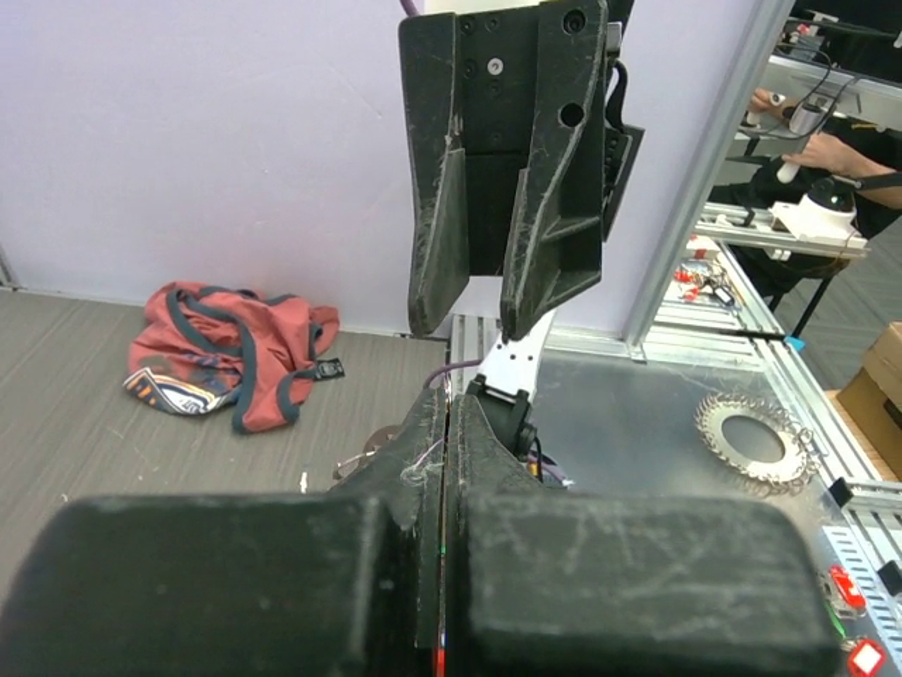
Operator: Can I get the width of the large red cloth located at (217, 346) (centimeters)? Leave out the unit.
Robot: 23.0
